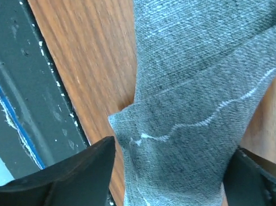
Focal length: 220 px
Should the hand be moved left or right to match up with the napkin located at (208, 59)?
Right
